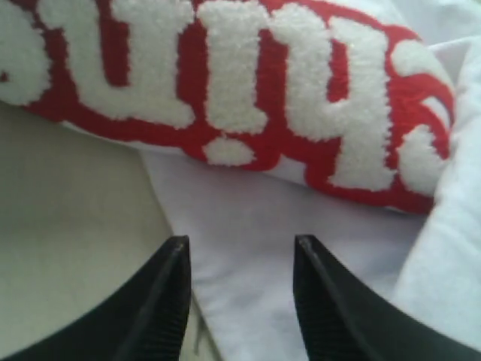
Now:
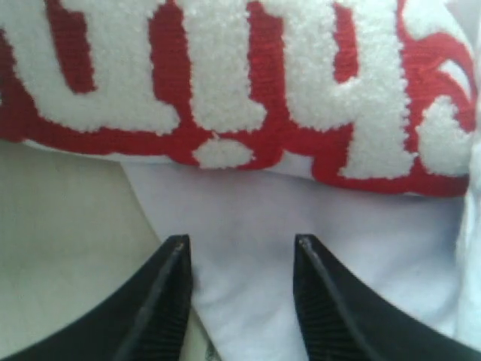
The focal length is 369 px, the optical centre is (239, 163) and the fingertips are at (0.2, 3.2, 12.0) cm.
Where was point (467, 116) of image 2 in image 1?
[444, 145]
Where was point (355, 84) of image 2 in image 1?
[345, 105]
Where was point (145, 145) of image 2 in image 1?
[163, 137]
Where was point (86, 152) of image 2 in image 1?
[113, 138]
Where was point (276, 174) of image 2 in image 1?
[274, 177]
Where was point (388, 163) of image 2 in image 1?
[371, 176]
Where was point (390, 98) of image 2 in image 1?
[374, 120]
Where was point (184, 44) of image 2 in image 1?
[205, 57]
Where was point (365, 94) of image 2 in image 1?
[353, 114]
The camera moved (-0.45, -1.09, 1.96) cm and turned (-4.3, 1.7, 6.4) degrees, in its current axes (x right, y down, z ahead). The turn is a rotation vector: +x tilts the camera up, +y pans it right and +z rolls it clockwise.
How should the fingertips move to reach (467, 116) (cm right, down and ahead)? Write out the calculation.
Match in image 1: (444, 145)
Lens distortion: small
With the camera's turn undone = (444, 145) rotated by (4.3, -1.7, -6.4) degrees = (427, 96)
Disparity in x = 427 − 467 = -40 px
Pixels from centre = 427 − 239 = 188 px
Depth = (focal length × move right − pixels from centre × move ahead) / disparity = (369 × (-0.45) − 188 × 1.96) / (-40) = (-166.05 − 368.48) / (-40) = -534.53 / (-40) = 13.4 cm
Right of the camera = (x − centre x) × depth / focal length = (467 − 239) × 13.4 / 369 = 8.3 cm
Down from the camera = (y − centre y) × depth / focal length = (116 − 163) × 13.4 / 369 = -1.7 cm
Offset = (right, down, depth) − fingertips = (8.3, -1.7, 13.4) − (0.2, 3.2, 12.0) = (8.1, -4.9, 1.4) cm
Between the fingers? no
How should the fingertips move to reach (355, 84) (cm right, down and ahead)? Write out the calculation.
Match in image 1: (345, 105)
Lens distortion: small
With the camera's turn undone = (345, 105) rotated by (4.3, -1.7, -6.4) degrees = (326, 66)
Disparity in x = 326 − 355 = -29 px
Pixels from centre = 326 − 239 = 87 px
Depth = (focal length × move right − pixels from centre × move ahead) / disparity = (369 × (-0.45) − 87 × 1.96) / (-29) = (-166.05 − 170.52) / (-29) = -336.57 / (-29) = 11.6 cm
Right of the camera = (x − centre x) × depth / focal length = (355 − 239) × 11.6 / 369 = 3.6 cm
Down from the camera = (y − centre y) × depth / focal length = (84 − 163) × 11.6 / 369 = -2.5 cm
Offset = (right, down, depth) − fingertips = (3.6, -2.5, 11.6) − (0.2, 3.2, 12.0) = (3.4, -5.7, -0.4) cm
Between the fingers? no
